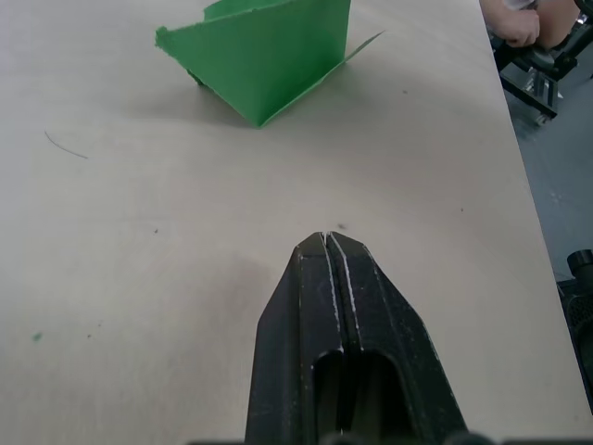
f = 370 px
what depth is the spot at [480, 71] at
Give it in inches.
11.5 inches
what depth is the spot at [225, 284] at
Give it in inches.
5.0 inches
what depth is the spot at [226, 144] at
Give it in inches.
6.5 inches
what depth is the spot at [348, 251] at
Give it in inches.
3.1 inches
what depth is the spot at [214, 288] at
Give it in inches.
4.9 inches
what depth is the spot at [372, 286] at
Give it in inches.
2.7 inches
